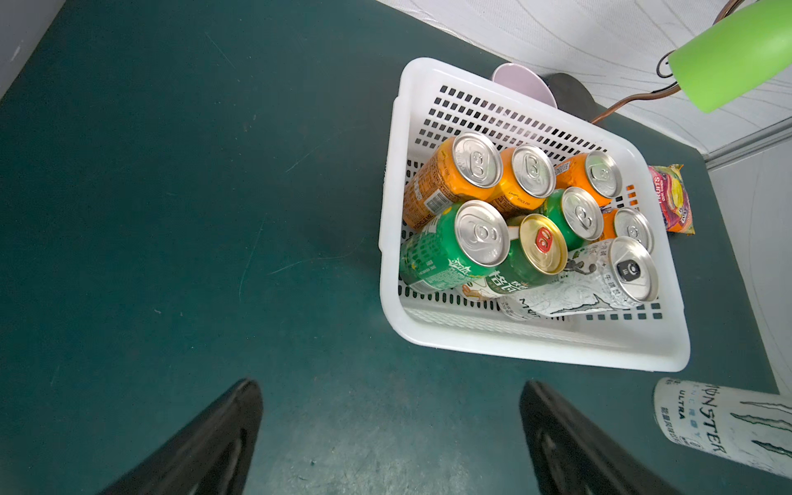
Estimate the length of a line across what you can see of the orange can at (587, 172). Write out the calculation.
Actual size: about 6.7 cm
Endpoints: (564, 161), (621, 188)
Size in pixels = sqrt((621 - 564)^2 + (188 - 161)^2) = 63 px
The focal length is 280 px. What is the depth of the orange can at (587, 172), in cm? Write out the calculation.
Distance from the camera = focal length * actual size / size in pixels = 280 * 6.7 / 63 = 29.8 cm
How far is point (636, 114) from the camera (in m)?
0.591
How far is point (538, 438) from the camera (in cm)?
9.0
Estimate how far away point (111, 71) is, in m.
0.282
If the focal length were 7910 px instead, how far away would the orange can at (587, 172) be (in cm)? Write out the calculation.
Distance from the camera = focal length * actual size / size in pixels = 7910 * 6.7 / 63 = 841.2 cm
